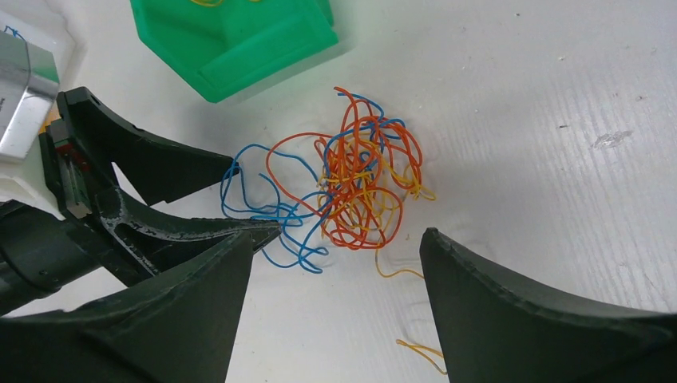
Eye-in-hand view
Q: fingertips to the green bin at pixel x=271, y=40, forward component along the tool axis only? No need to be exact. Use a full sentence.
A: Moving straight along its axis, the tool tip reaches the level of the green bin at pixel x=271, y=40 after 145 millimeters.
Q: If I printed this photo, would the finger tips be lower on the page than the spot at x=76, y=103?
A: Yes.
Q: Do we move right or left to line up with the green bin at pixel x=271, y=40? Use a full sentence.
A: Relative to my fingers, the green bin at pixel x=271, y=40 is on my left.
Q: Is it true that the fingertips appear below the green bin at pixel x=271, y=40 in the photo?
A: Yes.
